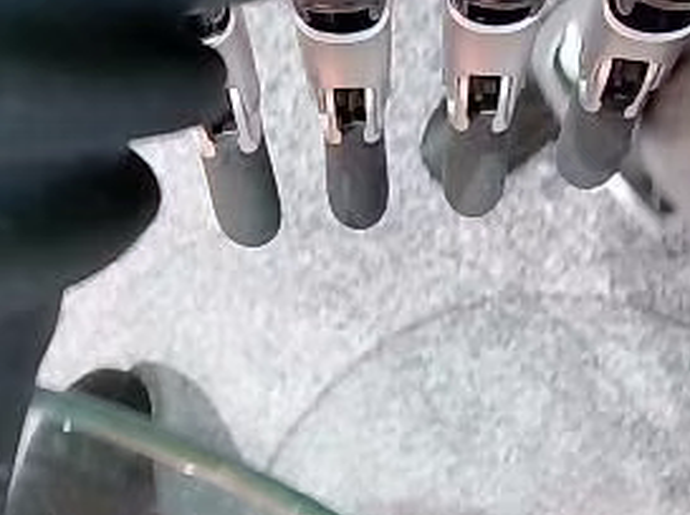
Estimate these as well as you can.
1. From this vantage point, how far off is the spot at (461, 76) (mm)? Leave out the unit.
136
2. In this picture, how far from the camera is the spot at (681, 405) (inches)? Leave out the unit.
23.0
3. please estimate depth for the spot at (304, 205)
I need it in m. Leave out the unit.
0.611
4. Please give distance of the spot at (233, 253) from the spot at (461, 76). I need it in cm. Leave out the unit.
51.1
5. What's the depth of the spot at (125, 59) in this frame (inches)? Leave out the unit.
2.0
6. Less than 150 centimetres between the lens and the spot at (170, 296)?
Yes.
